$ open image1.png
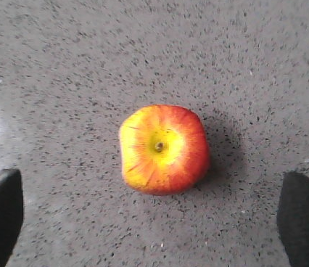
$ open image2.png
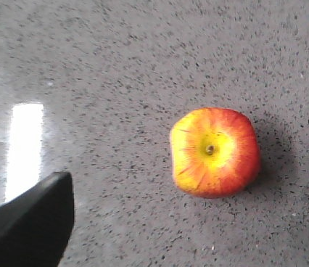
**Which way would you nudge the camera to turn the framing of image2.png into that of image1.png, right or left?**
right

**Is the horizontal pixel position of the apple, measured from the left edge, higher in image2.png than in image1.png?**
yes

